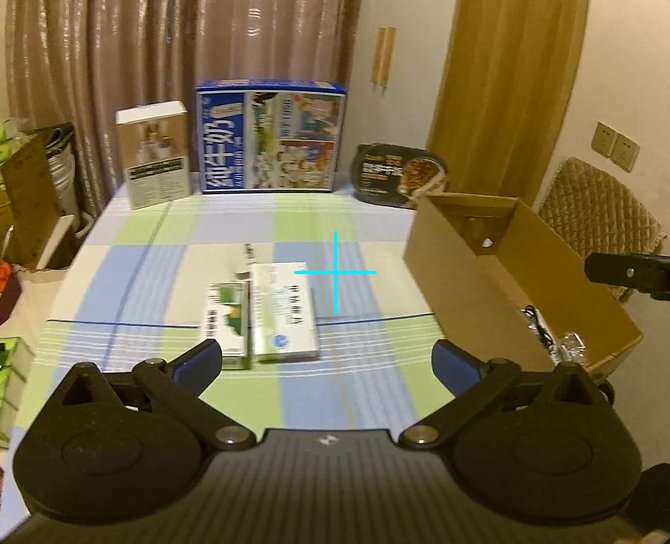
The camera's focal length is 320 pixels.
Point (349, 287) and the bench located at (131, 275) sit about 33 centimeters from each other.
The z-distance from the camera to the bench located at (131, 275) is 42 centimeters.
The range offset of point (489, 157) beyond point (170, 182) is 27 centimeters.
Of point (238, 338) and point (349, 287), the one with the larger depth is point (349, 287).
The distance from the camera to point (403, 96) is 85 centimeters.
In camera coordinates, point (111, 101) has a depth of 106 centimeters.
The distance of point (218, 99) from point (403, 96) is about 59 centimeters.
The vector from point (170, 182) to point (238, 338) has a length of 39 centimeters.
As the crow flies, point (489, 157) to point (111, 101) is 157 centimeters.
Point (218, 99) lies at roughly 49 centimeters from the camera.
